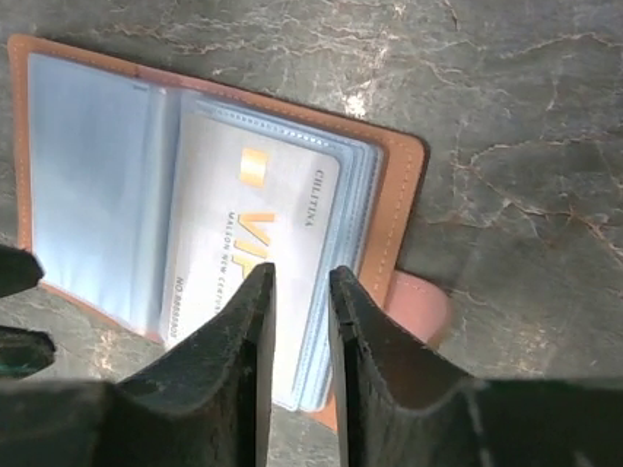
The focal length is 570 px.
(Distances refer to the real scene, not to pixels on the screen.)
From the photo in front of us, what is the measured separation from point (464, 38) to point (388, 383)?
10.7 cm

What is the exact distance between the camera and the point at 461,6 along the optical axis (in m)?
0.148

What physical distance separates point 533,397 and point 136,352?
8.85 inches

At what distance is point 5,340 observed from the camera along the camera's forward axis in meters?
0.160

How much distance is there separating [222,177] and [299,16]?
57mm

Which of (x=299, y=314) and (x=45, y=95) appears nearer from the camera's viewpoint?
(x=299, y=314)

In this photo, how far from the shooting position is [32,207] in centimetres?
23.4

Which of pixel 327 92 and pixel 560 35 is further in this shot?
pixel 327 92

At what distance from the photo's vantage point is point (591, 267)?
153 millimetres

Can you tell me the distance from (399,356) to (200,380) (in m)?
0.030

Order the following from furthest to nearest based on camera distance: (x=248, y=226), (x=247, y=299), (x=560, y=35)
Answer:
(x=248, y=226) > (x=560, y=35) > (x=247, y=299)

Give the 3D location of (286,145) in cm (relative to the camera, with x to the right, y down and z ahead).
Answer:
(-0.8, -2.8, 17.8)

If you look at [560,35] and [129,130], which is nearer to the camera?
[560,35]

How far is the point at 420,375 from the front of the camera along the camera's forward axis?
0.080 meters

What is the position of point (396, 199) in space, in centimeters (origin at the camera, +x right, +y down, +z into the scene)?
(2.5, -1.0, 17.0)

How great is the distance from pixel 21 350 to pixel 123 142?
80 millimetres

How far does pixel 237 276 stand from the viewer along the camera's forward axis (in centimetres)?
19.2

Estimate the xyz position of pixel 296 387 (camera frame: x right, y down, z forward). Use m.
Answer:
(-0.005, 0.052, 0.197)

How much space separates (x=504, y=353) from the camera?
0.560ft

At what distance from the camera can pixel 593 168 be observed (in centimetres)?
14.6

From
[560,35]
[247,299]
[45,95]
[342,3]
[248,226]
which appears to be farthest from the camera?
[45,95]

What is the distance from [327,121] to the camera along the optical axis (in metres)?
0.173

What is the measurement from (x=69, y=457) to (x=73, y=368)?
25.0 cm
